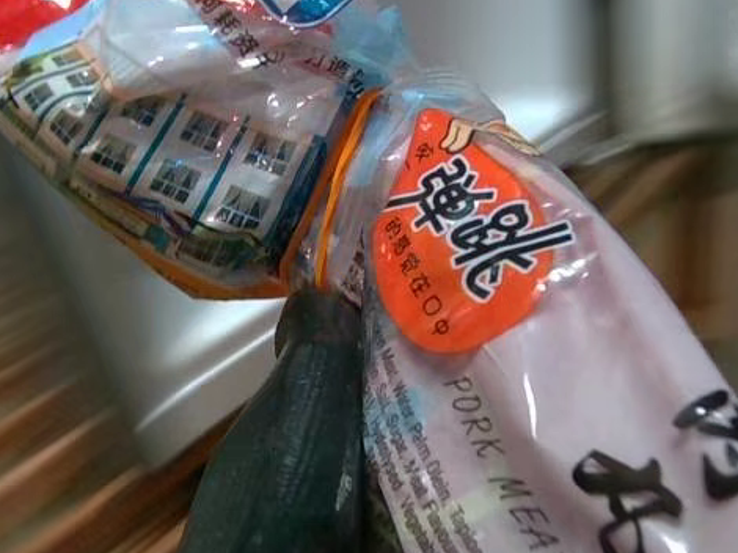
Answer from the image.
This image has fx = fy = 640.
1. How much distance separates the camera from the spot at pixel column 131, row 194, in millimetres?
That's 82 millimetres.
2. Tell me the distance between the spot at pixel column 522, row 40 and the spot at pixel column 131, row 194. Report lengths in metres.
My estimate is 0.46 metres.
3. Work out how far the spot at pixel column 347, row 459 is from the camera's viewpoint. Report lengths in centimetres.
It's about 6 centimetres away.
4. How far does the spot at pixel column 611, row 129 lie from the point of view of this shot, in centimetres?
The spot at pixel column 611, row 129 sits about 47 centimetres away.
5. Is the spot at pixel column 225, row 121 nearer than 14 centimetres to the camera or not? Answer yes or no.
yes
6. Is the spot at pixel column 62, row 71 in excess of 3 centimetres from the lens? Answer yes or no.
yes
